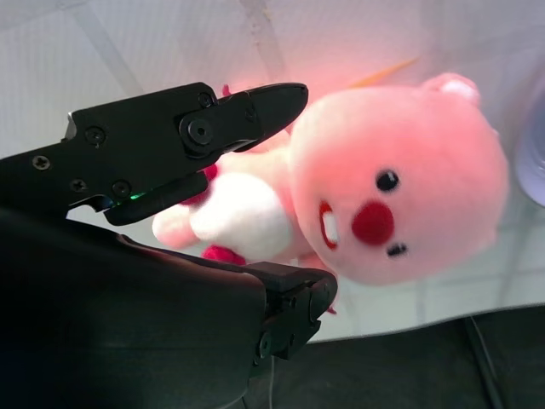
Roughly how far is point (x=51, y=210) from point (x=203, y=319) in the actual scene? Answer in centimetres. 3.8 centimetres
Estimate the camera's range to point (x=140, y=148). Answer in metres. 0.080 metres
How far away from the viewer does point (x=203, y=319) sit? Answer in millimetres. 72 millimetres
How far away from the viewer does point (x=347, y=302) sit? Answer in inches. 16.3 inches
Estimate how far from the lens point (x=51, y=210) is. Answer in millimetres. 67 millimetres
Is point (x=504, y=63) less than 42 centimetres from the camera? yes
